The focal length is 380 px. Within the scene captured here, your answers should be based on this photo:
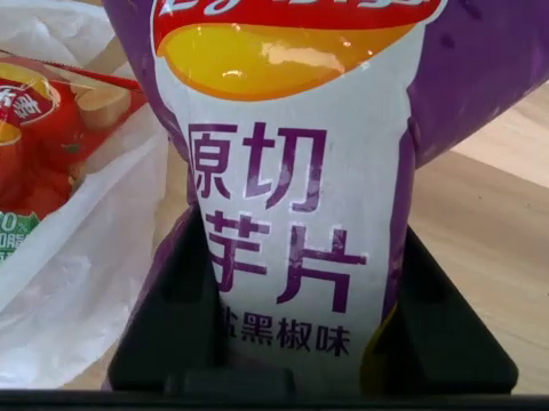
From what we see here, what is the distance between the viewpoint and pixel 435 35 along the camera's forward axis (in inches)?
2.72

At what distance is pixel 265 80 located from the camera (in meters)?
0.068

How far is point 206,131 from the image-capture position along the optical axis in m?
0.072

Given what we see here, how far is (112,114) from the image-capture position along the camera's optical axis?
289 mm

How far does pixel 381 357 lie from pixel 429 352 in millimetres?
12

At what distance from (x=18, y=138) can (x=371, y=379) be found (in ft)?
0.800

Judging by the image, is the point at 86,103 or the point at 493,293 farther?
the point at 493,293

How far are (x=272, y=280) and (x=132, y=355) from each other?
0.094ft

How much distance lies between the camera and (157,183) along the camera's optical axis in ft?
0.904

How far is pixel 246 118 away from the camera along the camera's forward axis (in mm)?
69

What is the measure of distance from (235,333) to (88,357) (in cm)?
19.2

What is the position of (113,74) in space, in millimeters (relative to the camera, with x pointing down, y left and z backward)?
(-118, 145, -329)

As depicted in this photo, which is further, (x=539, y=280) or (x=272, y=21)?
(x=539, y=280)

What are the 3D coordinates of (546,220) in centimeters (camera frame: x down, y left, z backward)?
(2.0, -34.6, -48.2)

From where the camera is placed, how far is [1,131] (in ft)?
0.704

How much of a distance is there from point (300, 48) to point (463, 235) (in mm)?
419

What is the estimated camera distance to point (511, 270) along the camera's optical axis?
413 mm

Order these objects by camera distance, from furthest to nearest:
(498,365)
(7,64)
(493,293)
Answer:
1. (493,293)
2. (7,64)
3. (498,365)

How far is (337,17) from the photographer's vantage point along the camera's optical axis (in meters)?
0.068

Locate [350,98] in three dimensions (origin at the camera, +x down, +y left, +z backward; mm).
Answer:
(-19, -13, -66)

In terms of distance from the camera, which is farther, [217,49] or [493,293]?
[493,293]

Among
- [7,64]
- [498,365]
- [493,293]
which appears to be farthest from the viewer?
[493,293]
